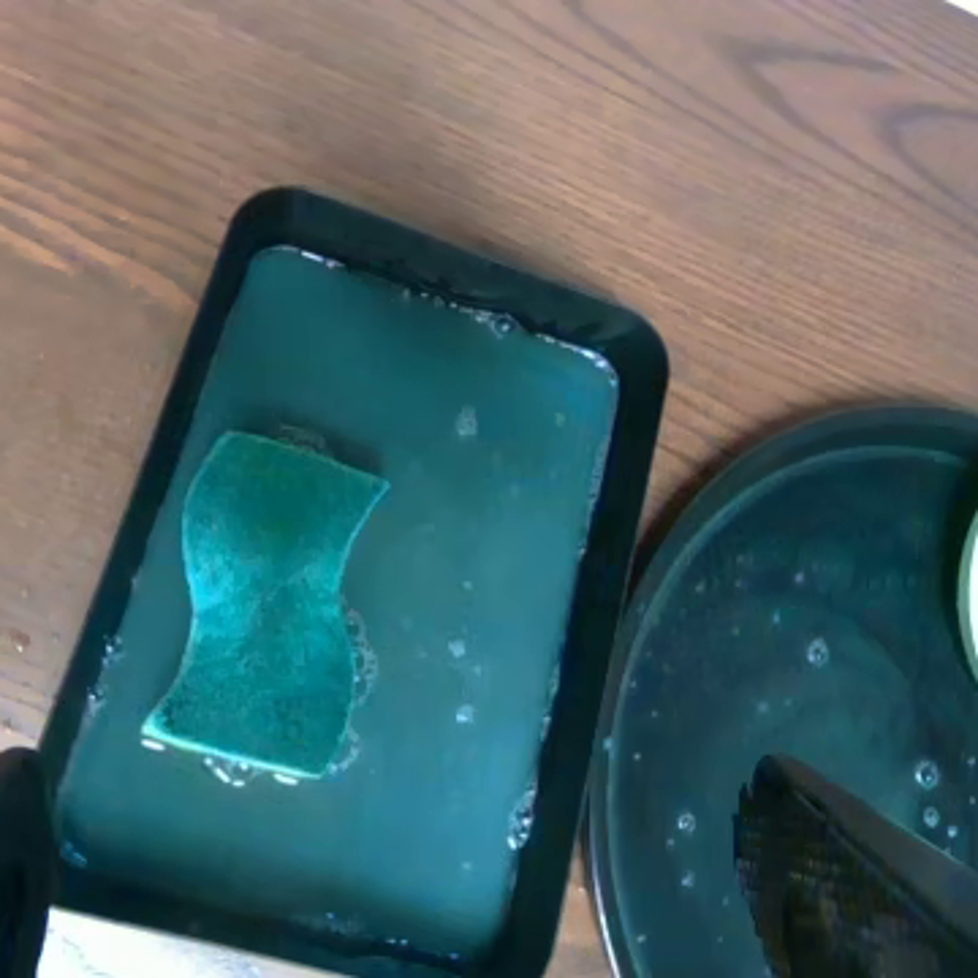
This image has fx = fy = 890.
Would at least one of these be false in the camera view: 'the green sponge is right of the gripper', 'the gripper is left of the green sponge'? Yes
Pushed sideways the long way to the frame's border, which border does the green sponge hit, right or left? Right
